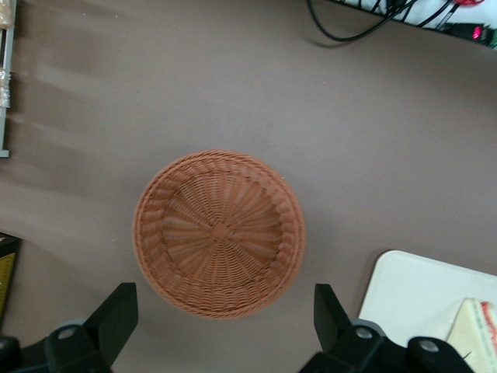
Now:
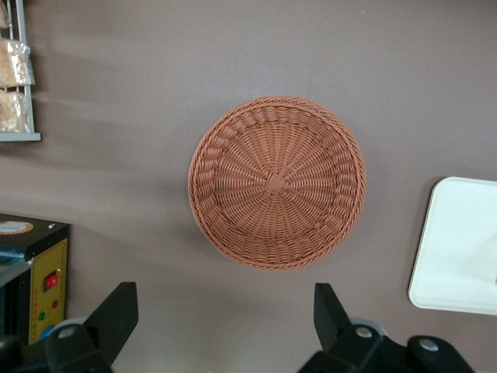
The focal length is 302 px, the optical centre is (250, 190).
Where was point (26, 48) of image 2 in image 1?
[7, 75]
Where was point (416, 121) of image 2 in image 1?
[367, 191]
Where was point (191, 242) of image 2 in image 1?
[134, 274]
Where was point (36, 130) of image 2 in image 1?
[5, 148]
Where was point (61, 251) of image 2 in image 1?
[5, 264]
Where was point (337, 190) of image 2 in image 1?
[280, 247]
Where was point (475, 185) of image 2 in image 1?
[420, 262]
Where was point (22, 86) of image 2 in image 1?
out of view
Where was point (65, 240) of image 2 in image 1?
[12, 254]
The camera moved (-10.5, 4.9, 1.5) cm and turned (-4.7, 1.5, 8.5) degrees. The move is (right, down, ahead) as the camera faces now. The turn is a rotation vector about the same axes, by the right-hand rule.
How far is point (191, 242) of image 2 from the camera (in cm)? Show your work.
Same point in image 1: (134, 274)
Lens distortion: small
With the camera's turn undone = (134, 274) rotated by (4.7, -1.5, -8.5) degrees = (139, 265)
Disparity in x = 139 - 191 = -52 px
Pixels from centre = 139 - 250 = -111 px
Depth = (focal length × move right - pixels from centre × move ahead) / disparity = (302 × (-10.5) - (-111) × 1.5) / (-52) = (-3171 - (-166.5)) / (-52) = -3004.5 / (-52) = 57.8 cm
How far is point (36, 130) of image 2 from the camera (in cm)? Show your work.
Same point in image 1: (5, 148)
Lens distortion: small
With the camera's turn undone = (5, 148) rotated by (4.7, -1.5, -8.5) degrees = (-16, 160)
Disparity in x = -16 - 36 = -52 px
Pixels from centre = -16 - 250 = -266 px
Depth = (focal length × move right - pixels from centre × move ahead) / disparity = (302 × (-10.5) - (-266) × 1.5) / (-52) = (-3171 - (-399)) / (-52) = -2772 / (-52) = 53.3 cm
